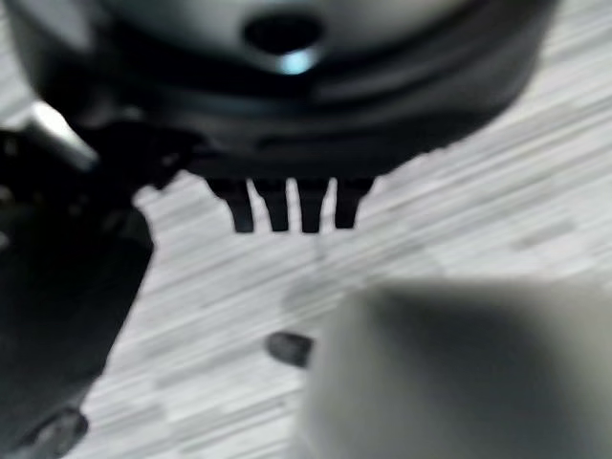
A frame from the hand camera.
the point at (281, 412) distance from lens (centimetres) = 57.7
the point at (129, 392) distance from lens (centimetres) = 65.4
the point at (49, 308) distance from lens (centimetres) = 7.0
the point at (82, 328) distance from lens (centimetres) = 7.9
